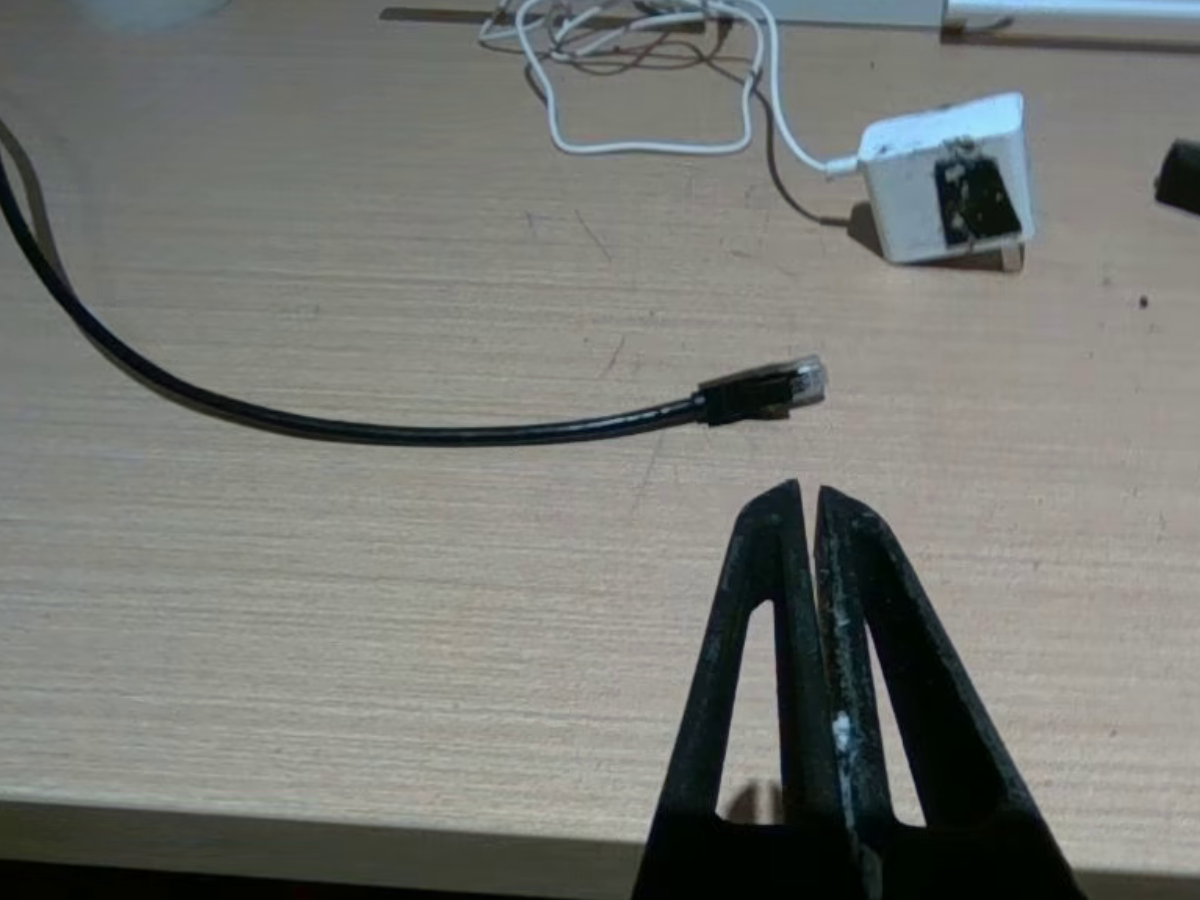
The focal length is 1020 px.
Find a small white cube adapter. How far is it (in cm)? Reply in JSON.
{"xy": [945, 166], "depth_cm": 38.7}
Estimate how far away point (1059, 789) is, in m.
0.261
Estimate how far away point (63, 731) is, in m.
0.264
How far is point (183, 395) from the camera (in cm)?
34.7
